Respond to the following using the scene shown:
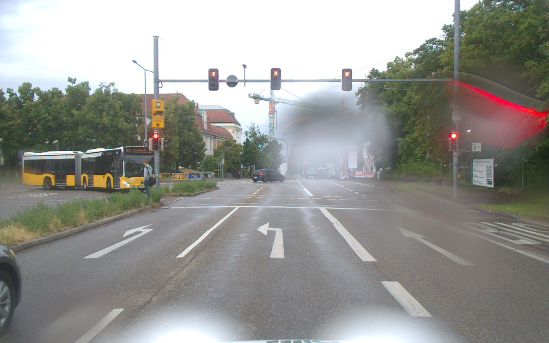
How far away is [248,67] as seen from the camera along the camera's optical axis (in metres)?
23.2

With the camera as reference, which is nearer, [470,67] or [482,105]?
[470,67]

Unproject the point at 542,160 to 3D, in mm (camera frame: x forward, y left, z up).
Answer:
(22679, -12957, 367)

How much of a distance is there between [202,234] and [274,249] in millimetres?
2492

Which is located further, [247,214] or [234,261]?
[247,214]

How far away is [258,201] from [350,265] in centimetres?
1359

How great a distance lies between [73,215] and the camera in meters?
12.4

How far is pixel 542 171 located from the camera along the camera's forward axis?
2351 centimetres

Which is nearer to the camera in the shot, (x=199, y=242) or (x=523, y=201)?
(x=199, y=242)

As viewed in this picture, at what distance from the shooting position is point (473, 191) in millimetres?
28251

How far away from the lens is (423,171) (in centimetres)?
4836

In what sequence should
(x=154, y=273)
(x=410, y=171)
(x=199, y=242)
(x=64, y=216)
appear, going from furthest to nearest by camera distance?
(x=410, y=171) → (x=64, y=216) → (x=199, y=242) → (x=154, y=273)

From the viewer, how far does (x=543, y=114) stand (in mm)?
19461

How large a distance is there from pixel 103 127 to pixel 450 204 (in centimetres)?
5454

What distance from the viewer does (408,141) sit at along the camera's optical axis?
49.9m

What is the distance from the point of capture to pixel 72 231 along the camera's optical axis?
36.0 ft

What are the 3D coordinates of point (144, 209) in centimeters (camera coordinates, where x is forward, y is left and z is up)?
(1667, 486, -142)

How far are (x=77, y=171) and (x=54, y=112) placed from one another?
32.4 m

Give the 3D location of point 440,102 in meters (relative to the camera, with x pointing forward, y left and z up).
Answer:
(30.02, -10.47, 4.11)

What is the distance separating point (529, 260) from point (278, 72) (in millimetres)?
16396

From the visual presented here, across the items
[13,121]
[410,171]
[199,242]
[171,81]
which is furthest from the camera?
[13,121]

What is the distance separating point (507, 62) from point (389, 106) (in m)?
31.7

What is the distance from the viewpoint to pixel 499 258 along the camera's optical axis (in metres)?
8.32
